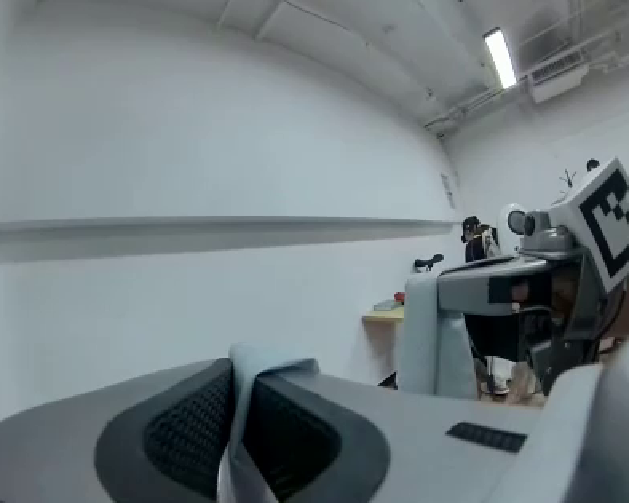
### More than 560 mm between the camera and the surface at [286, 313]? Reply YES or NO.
YES

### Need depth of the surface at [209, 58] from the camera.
1133 mm

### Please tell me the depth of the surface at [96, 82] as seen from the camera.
673 mm

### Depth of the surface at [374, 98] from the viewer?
2404 mm

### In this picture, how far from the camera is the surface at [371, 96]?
2366 mm

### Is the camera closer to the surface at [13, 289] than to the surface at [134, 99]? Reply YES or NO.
YES

